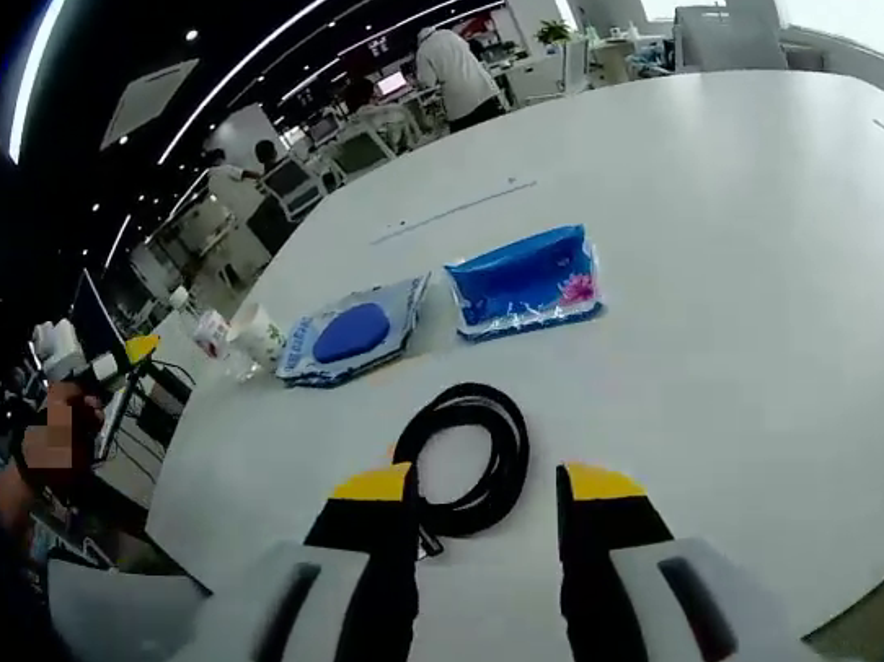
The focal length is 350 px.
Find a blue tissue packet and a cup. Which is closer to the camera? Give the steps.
Blue tissue packet: pixel (534, 282), depth ≈ 30.7 cm
Cup: pixel (255, 335), depth ≈ 37.1 cm
Comparison: 30.7 < 37.1
Closer: blue tissue packet
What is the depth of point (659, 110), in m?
0.556
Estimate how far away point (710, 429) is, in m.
0.169
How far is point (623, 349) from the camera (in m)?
0.236
